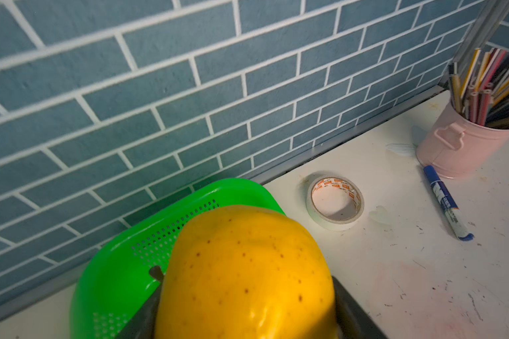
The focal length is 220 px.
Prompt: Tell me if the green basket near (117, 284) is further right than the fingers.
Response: nope

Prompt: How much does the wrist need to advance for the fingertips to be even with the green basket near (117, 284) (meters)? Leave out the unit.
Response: 0.138

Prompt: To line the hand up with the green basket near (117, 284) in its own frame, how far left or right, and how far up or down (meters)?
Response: left by 0.172 and down by 0.188

